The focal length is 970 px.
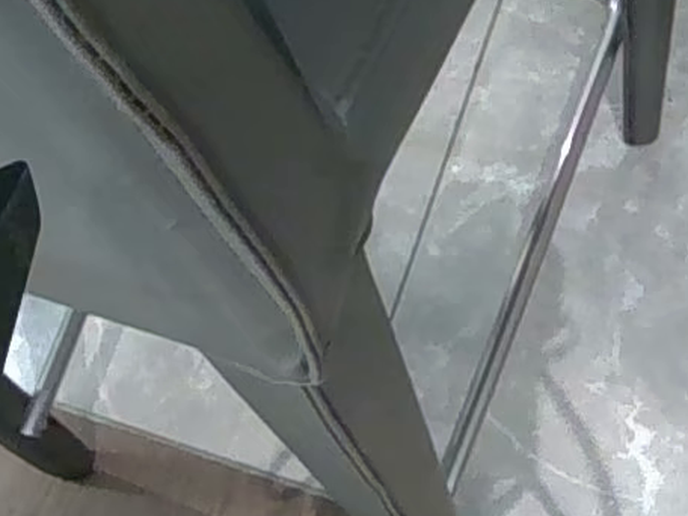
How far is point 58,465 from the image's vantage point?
76.8 cm

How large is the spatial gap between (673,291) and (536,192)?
13.8 centimetres

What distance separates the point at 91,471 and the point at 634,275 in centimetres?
46.5

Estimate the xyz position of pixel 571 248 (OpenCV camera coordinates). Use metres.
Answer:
(0.182, -0.009, 0.788)

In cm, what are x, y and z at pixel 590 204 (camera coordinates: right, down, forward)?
(20.1, -4.5, 80.1)

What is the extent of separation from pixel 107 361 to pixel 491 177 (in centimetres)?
36.5

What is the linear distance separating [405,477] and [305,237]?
7.20 inches

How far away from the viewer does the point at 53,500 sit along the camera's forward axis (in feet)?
2.602

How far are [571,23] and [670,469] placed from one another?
405 millimetres

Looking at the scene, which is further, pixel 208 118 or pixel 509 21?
pixel 509 21

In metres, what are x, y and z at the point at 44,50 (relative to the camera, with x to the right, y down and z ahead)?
(-0.042, -0.029, 0.132)

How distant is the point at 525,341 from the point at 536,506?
12.6 centimetres

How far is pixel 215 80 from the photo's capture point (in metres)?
0.158

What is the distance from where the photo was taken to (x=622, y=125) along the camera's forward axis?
2.624ft

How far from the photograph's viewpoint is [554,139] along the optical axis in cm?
83.1

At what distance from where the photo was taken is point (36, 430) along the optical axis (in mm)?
717

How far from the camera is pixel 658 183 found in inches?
31.28

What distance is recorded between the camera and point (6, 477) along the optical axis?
0.809 metres

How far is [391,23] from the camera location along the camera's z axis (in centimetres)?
23.3
